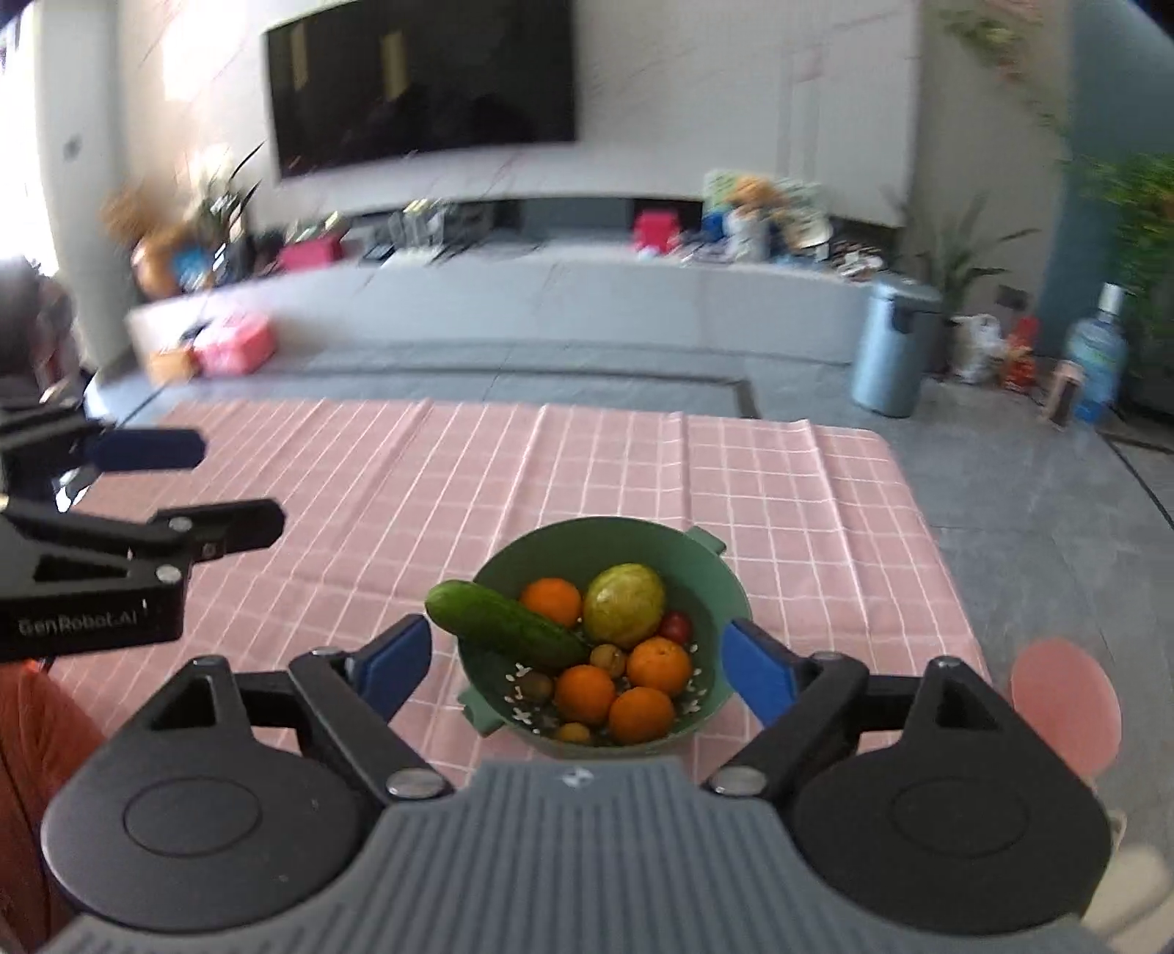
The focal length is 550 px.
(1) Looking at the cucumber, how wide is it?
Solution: It measures about 3.3 cm.
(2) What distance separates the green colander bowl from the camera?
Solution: About 41.2 cm.
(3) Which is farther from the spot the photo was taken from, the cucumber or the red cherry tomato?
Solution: Probably the red cherry tomato.
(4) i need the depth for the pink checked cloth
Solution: Roughly 55.5 cm.
